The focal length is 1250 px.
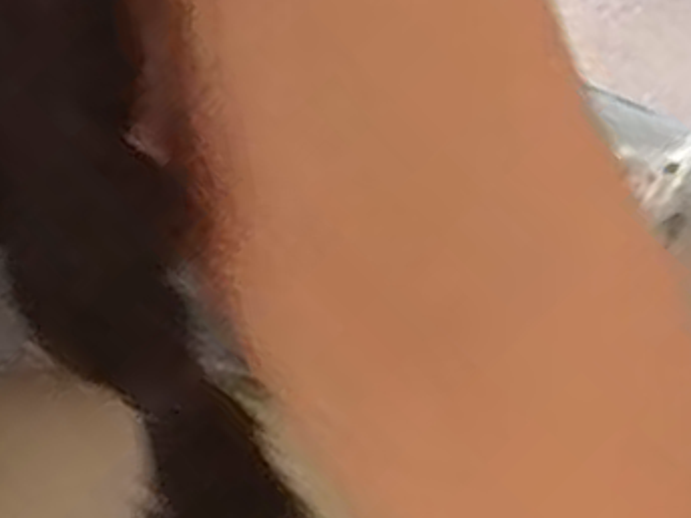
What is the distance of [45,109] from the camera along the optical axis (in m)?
0.165

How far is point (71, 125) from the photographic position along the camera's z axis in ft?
0.541

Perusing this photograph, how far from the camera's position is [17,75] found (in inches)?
6.39

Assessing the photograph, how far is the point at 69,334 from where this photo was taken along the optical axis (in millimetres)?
181
